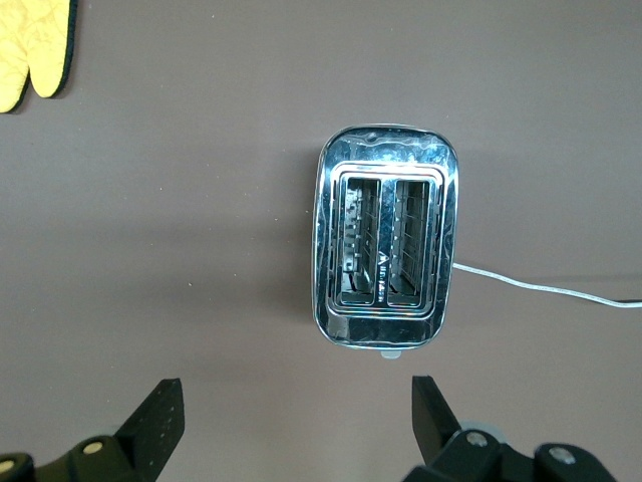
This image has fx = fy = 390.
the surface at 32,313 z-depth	62cm
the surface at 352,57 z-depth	56cm
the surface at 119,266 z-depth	61cm
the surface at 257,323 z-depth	62cm
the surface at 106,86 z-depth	57cm
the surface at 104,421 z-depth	65cm
